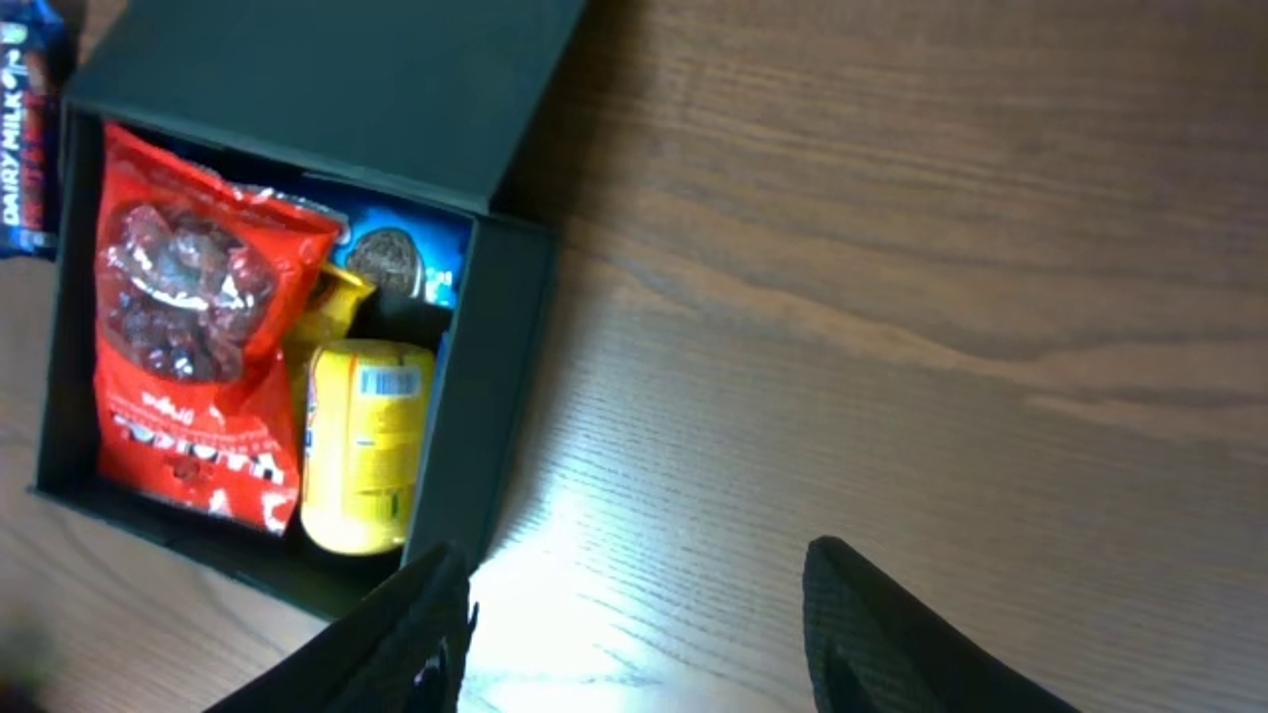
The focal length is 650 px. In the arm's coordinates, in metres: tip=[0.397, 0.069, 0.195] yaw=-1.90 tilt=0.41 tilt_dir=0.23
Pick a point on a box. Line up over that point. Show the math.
Box: pixel (381, 98)
Where the gripper would land: (731, 394)
Offset right in the image ≈ -0.131 m
Offset up in the image ≈ 0.120 m
Image right, in the arm's axes = (cos(yaw), sin(yaw)) = (cos(-1.90), sin(-1.90)) = (-0.323, -0.946)
Image up, in the arm's axes = (-sin(yaw), cos(yaw)) = (0.946, -0.323)
Move = offset right * image right + offset up * image up = -0.131 * (-0.323, -0.946) + 0.120 * (0.946, -0.323) = (0.156, 0.085) m
Goal = tip + move = (0.397, 0.069) + (0.156, 0.085) = (0.553, 0.154) m
Length of the move = sqrt(0.156^2 + 0.085^2) = 0.178 m
Lined up to begin with (within 0.02 m)? 0.178 >= 0.02, so no
